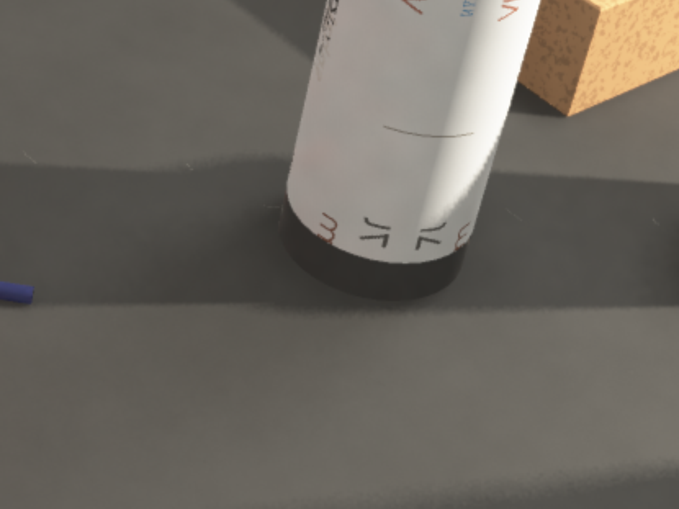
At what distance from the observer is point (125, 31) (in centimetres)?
72.5

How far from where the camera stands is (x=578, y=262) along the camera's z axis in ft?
2.202

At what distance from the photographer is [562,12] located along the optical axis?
722mm

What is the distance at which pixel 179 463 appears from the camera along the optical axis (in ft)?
1.858

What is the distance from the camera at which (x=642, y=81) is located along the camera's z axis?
0.760m

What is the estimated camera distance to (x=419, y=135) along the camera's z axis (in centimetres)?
59.9

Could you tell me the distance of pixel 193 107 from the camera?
0.698 m

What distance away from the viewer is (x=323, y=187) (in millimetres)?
622

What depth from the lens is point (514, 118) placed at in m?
0.730

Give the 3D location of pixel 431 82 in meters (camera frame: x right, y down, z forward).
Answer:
(0.026, -0.048, 0.588)
